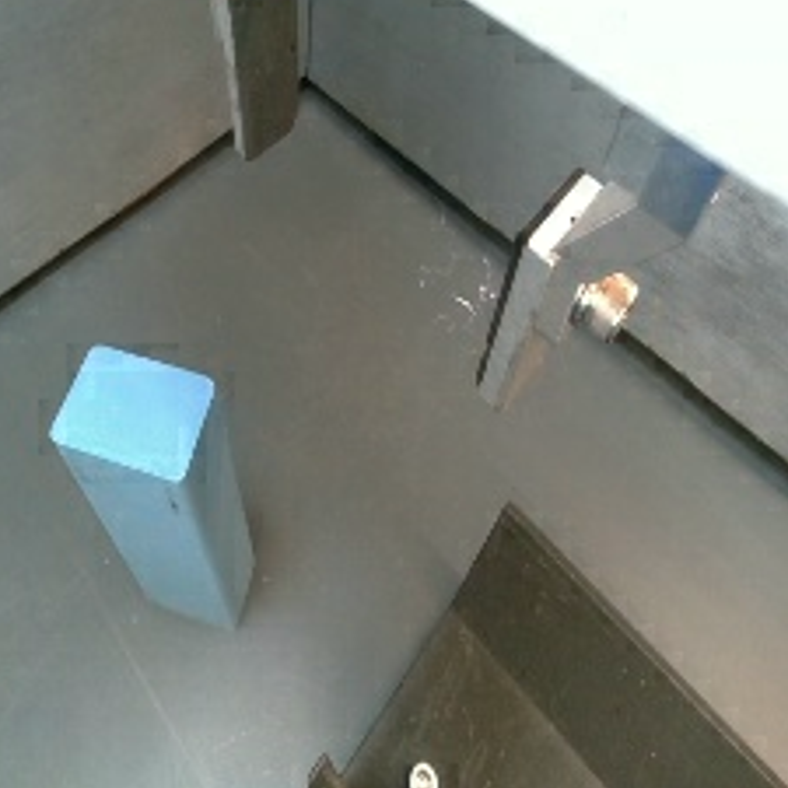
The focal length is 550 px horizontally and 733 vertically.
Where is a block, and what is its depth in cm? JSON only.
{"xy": [145, 443], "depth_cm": 14.8}
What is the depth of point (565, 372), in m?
0.28
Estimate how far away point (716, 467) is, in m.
0.26
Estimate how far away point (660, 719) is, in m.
0.18
